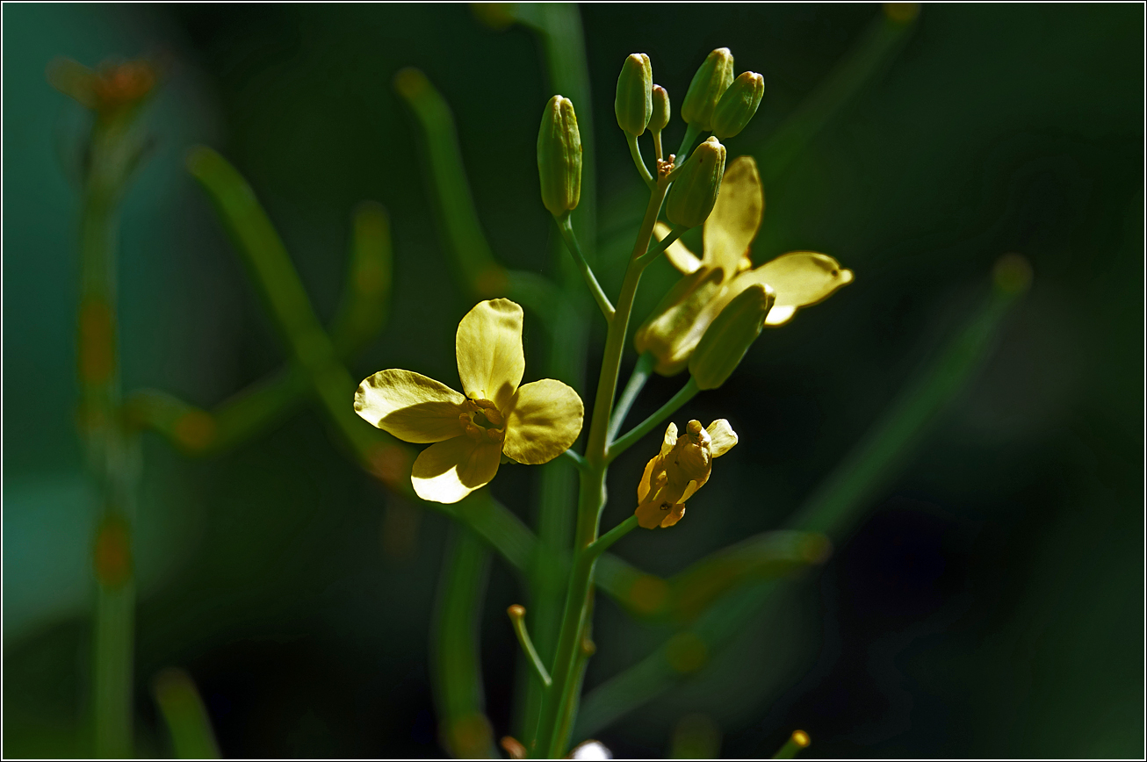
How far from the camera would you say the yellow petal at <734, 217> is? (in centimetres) Close to 7.2 cm.
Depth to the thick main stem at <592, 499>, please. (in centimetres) Roughly 6.1 cm from the viewpoint.
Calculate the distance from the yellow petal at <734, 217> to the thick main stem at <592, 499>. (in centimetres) That's roughly 2.3 cm.
